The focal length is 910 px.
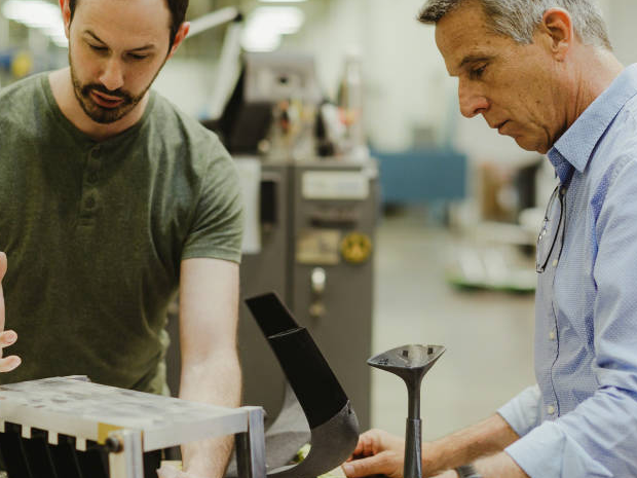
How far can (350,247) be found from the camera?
3.50 m

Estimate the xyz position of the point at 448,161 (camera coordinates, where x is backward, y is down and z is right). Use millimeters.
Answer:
(-10367, -883, 1490)

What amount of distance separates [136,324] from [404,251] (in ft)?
32.0

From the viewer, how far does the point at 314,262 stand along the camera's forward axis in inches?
138

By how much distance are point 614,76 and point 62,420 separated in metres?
0.80

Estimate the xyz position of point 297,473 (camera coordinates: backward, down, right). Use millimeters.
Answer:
(-1232, 319, -29)

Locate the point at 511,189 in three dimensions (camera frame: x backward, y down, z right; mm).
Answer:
(-10027, -548, 2140)

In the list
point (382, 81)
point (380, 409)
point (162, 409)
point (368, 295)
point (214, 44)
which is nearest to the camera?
point (162, 409)

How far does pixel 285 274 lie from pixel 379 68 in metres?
10.5

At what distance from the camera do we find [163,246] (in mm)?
1601

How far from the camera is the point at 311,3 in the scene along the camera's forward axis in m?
16.3

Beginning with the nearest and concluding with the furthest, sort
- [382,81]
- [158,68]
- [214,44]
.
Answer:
1. [158,68]
2. [382,81]
3. [214,44]

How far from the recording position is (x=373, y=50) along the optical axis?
1386 cm

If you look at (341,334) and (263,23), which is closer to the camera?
(341,334)

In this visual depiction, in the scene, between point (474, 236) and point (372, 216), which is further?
point (474, 236)

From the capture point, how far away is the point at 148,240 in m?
1.59

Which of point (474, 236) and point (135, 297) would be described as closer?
point (135, 297)

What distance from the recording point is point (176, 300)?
129 inches

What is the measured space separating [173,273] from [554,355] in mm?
742

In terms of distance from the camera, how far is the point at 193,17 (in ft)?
48.0

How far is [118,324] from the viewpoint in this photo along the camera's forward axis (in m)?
1.61

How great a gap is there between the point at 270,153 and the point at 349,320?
0.77 metres

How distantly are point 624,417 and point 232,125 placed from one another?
2807mm
